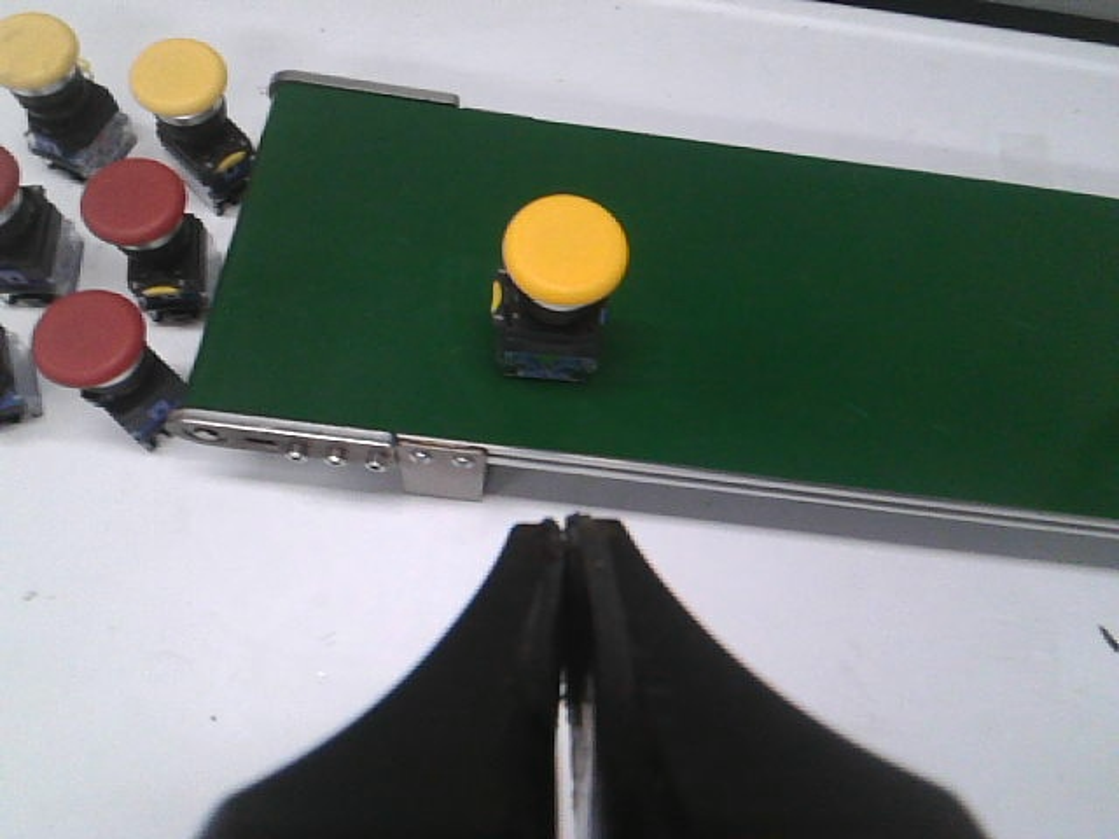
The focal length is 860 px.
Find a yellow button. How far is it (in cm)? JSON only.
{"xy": [565, 249], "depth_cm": 27.0}
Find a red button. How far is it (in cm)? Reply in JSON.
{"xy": [88, 341], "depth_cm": 30.4}
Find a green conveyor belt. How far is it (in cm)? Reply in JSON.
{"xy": [845, 324], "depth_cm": 34.5}
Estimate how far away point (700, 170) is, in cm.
36.6
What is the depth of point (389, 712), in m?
0.07
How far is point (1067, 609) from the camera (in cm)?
38.1
